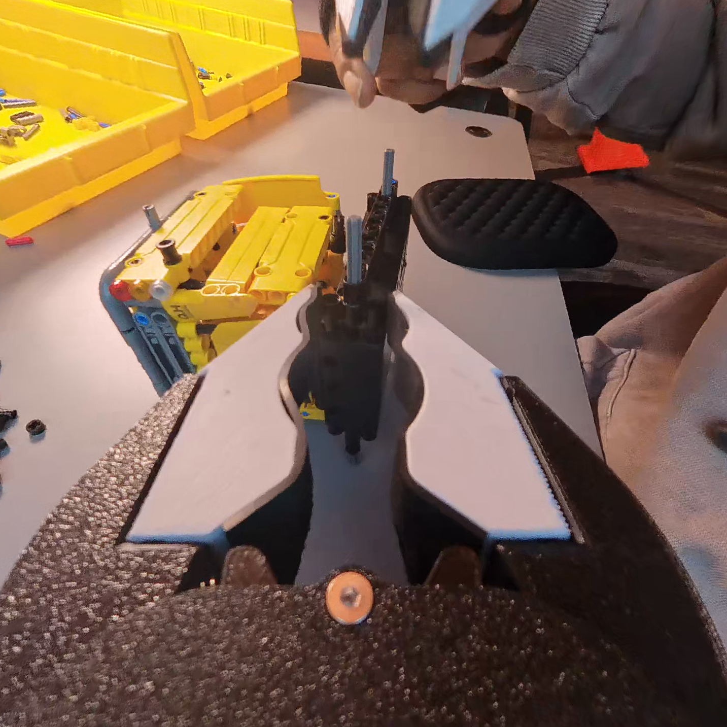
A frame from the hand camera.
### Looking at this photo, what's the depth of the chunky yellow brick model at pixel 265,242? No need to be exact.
18 cm

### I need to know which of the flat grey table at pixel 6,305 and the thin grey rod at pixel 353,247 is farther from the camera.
the flat grey table

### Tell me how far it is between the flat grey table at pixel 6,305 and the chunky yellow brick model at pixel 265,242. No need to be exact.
21 cm

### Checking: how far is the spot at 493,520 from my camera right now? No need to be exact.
7 cm

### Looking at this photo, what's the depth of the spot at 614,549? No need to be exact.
6 cm

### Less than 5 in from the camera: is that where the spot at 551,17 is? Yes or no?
no

